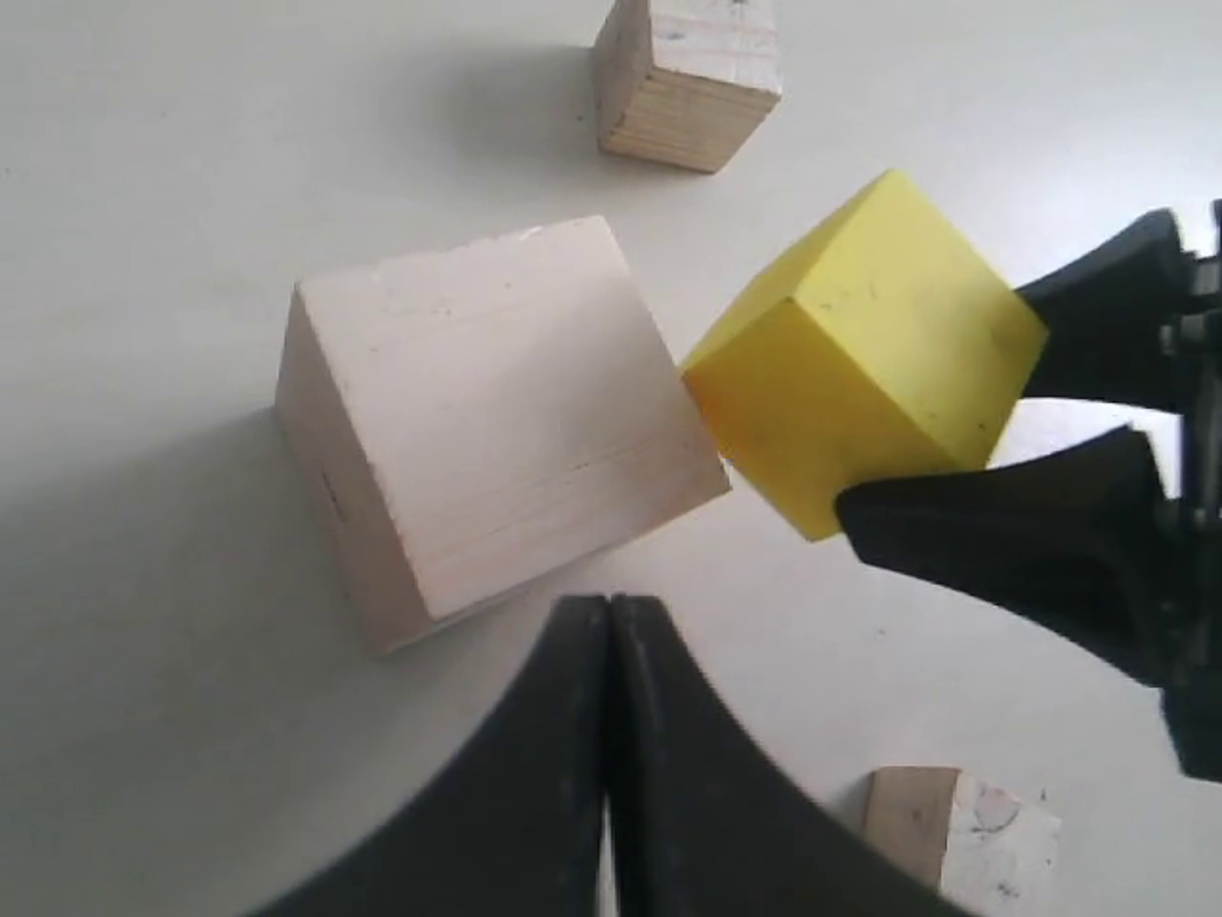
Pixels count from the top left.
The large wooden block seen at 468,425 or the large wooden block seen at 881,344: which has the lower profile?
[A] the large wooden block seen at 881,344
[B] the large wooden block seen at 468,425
B
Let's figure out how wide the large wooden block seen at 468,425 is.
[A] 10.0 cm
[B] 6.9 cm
A
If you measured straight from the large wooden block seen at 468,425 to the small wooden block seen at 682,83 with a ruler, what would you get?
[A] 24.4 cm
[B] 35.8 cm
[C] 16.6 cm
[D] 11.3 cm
C
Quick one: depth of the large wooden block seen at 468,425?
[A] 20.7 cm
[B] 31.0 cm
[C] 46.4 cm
A
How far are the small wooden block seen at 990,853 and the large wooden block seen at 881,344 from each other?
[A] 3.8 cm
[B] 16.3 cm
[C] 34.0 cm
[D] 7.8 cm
B
